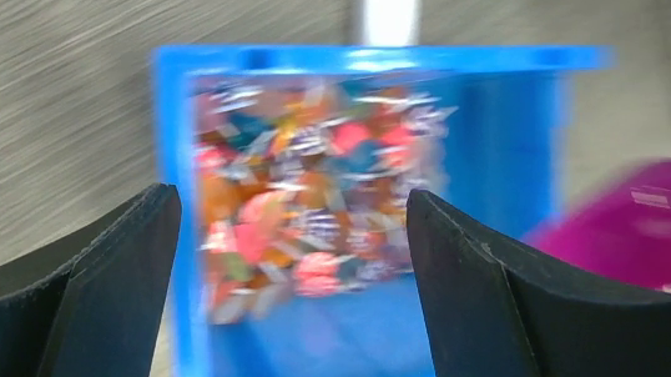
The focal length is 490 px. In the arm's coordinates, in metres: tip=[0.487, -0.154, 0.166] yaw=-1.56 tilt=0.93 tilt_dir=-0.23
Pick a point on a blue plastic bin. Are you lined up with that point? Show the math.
Blue plastic bin: at (343, 360)
Where the gripper would land, going straight down: (227, 173)
Offset right in the picture ≈ 0.049 m
Offset up in the picture ≈ -0.089 m
Picture right, in the arm's axes = (cos(yaw), sin(yaw)) = (cos(-1.56), sin(-1.56)) = (0.011, -1.000)
Picture up, in the arm's axes = (-sin(yaw), cos(yaw)) = (1.000, 0.011)
Move = offset right × picture right + offset up × picture up = 0.049 × (0.011, -1.000) + (-0.089) × (1.000, 0.011) = (-0.088, -0.050) m
Target = tip + move = (0.487, -0.154) + (-0.088, -0.050) = (0.399, -0.204) m
Length of the move = √((-0.088)² + (-0.050)²) = 0.101 m
Lined up (within 0.02 m)? 0.101 ≥ 0.02, so no
